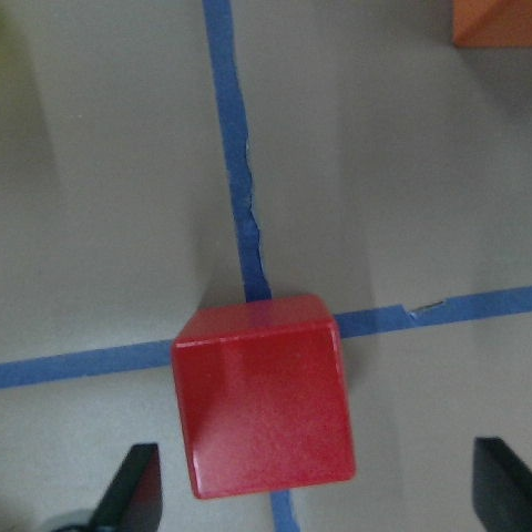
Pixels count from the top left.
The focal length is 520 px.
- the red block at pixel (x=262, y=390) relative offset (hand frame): 2 cm to the left, 2 cm up and 1 cm back
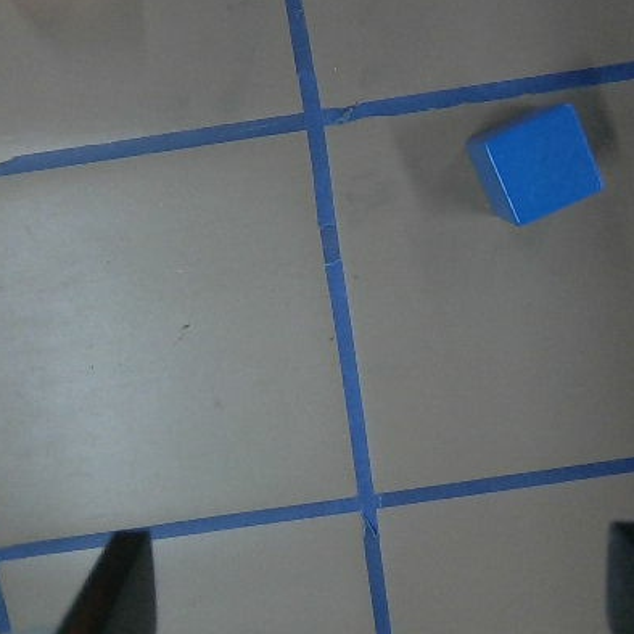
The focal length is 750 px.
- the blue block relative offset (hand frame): 10 cm to the right, 9 cm up and 24 cm forward
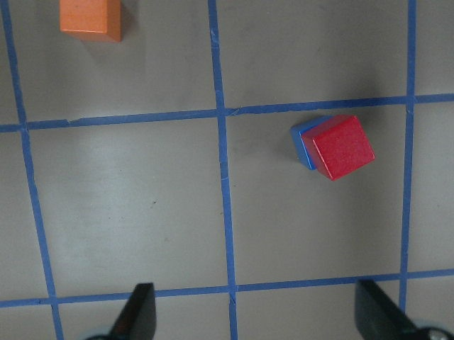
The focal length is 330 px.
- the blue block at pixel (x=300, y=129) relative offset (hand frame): 7 cm to the right, 8 cm up and 23 cm forward
